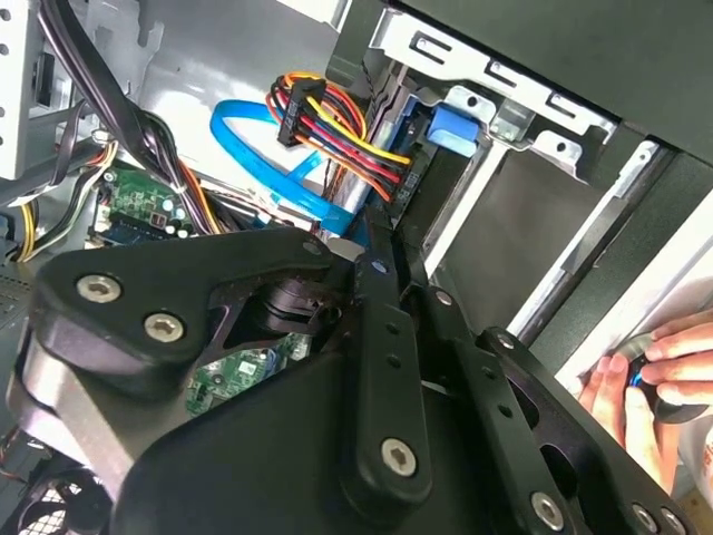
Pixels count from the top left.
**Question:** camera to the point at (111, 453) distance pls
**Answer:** Approximately 6.1 cm.

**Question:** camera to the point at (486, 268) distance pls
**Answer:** Approximately 26.0 cm.

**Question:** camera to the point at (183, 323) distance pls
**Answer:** Approximately 7.1 cm.

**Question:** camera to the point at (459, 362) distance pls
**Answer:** Approximately 9.4 cm.

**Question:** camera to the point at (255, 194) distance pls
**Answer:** Approximately 26.7 cm.

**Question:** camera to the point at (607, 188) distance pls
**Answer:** Approximately 14.7 cm.

